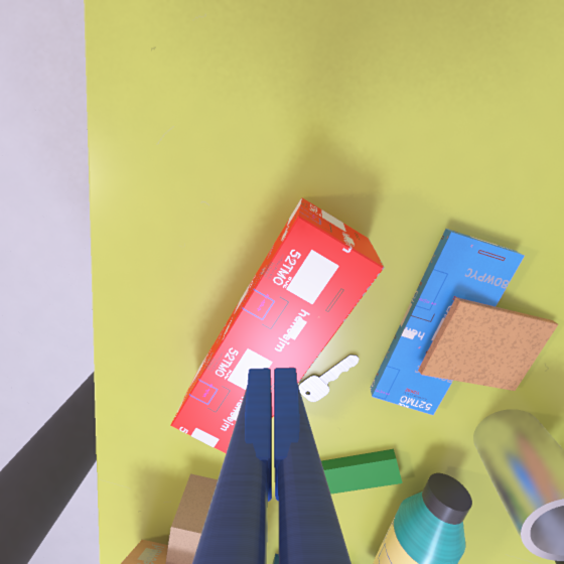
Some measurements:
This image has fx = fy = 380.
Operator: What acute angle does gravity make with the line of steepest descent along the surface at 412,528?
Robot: 25°
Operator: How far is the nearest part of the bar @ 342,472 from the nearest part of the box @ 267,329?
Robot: 7.0 cm
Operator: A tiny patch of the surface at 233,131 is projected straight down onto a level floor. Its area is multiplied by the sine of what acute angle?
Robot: 90°
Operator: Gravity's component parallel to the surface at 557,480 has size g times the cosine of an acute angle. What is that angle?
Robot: 0°
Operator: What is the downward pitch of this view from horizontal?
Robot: 69°
